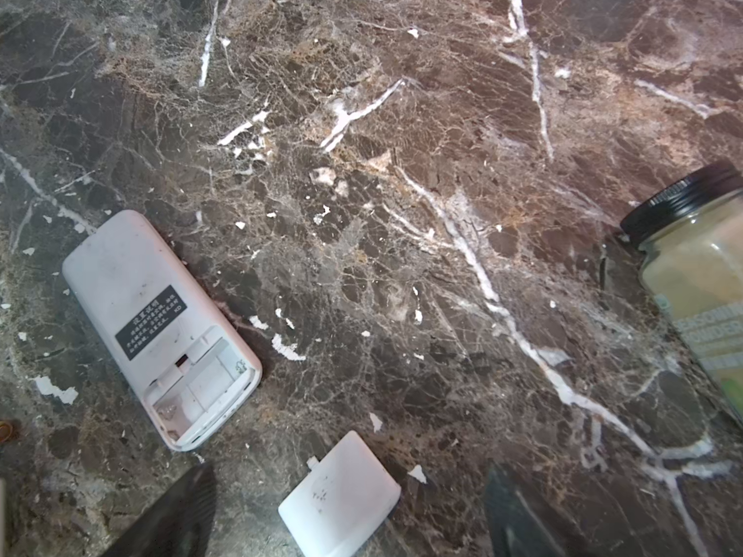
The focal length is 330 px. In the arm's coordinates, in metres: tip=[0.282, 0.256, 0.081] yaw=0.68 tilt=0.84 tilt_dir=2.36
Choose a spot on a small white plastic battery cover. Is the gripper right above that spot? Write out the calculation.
Small white plastic battery cover: pixel (339, 519)
Spot straight below the gripper: (361, 462)
Error right in the picture ≈ -0.011 m
Error up in the picture ≈ -0.021 m
Picture right, in the arm's axes = (cos(yaw), sin(yaw)) = (cos(0.68), sin(0.68)) = (0.778, 0.629)
Picture up, in the arm's axes = (-sin(yaw), cos(yaw)) = (-0.629, 0.778)
Move = error right × picture right + error up × picture up = -0.011 × (0.778, 0.629) + (-0.021) × (-0.629, 0.778) = (0.005, -0.023) m
New position = tip + move = (0.282, 0.256) + (0.005, -0.023) = (0.287, 0.233) m
Distance to move = √(0.005² + (-0.023)²) = 0.024 m
Lined up (within 0.02 m)? 0.024 ≥ 0.02, so no
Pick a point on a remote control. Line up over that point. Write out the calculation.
Remote control: pixel (144, 303)
Spot straight below the gripper: (361, 462)
Error right in the picture ≈ -0.113 m
Error up in the picture ≈ 0.073 m
Picture right, in the arm's axes = (cos(yaw), sin(yaw)) = (cos(0.68), sin(0.68)) = (0.778, 0.629)
Picture up, in the arm's axes = (-sin(yaw), cos(yaw)) = (-0.629, 0.778)
Move = error right × picture right + error up × picture up = -0.113 × (0.778, 0.629) + 0.073 × (-0.629, 0.778) = (-0.134, -0.014) m
New position = tip + move = (0.282, 0.256) + (-0.134, -0.014) = (0.148, 0.242) m
Distance to move = √((-0.134)² + (-0.014)²) = 0.135 m
Lined up before the move (within 0.02 m)? 0.135 ≥ 0.02, so no
